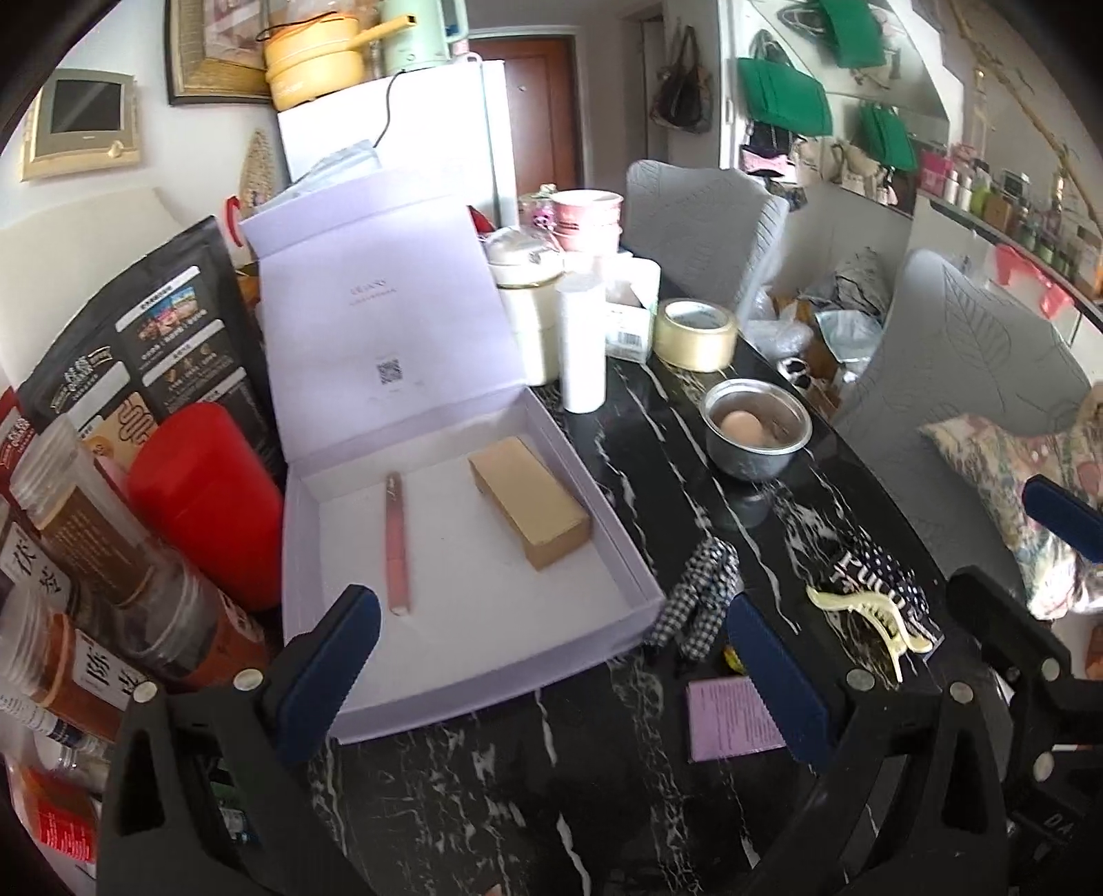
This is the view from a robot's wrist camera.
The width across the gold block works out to 46 mm.
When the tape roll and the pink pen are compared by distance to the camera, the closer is the pink pen.
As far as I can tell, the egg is 337 mm from the camera.
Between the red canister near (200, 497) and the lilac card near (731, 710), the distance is 347 mm.
